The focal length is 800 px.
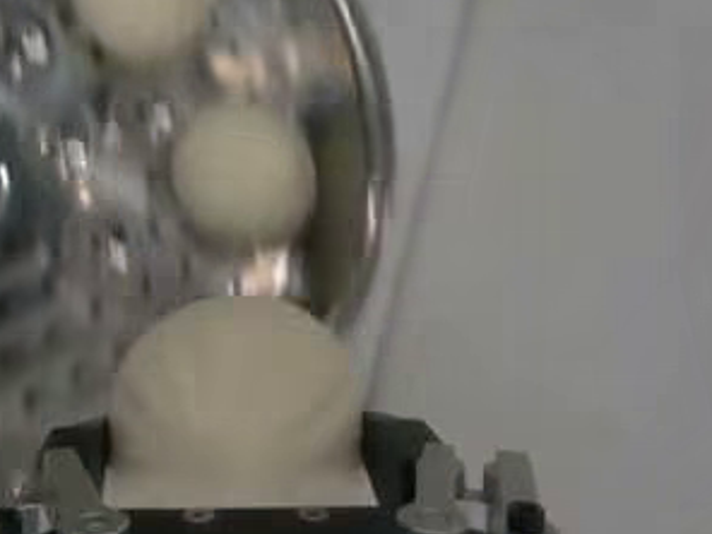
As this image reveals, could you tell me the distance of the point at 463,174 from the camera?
2.145ft

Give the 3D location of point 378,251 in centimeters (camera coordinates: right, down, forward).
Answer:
(0.8, -0.7, 38.4)

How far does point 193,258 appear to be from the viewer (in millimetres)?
394

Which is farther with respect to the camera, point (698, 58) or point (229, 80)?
point (698, 58)

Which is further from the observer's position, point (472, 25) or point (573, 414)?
point (472, 25)

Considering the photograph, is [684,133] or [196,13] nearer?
[196,13]

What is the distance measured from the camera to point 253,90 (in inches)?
16.67

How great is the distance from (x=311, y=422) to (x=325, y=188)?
208mm

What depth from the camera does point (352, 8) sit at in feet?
1.320

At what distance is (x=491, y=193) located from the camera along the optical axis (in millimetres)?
618

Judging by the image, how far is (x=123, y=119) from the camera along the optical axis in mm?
382

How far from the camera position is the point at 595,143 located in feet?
1.856

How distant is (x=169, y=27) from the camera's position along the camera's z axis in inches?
14.66

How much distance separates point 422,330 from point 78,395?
1.033 feet

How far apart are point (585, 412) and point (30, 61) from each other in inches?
13.98

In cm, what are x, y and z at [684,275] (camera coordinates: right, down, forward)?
(17.3, 0.4, 47.4)

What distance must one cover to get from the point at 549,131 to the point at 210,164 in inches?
11.74

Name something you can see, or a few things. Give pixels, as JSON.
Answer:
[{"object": "round cream-white bun", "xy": [232, 398]}]
